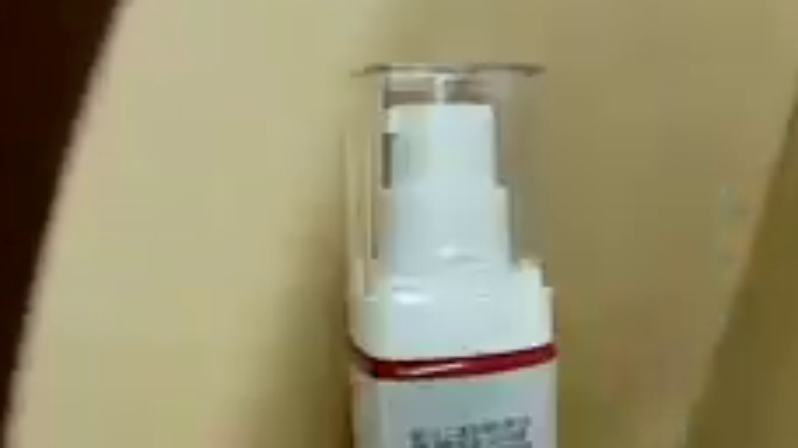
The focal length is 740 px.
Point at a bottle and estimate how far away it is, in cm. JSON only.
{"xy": [453, 400], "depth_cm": 9.9}
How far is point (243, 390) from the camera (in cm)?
11.9
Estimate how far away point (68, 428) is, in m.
0.11
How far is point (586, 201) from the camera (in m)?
0.13
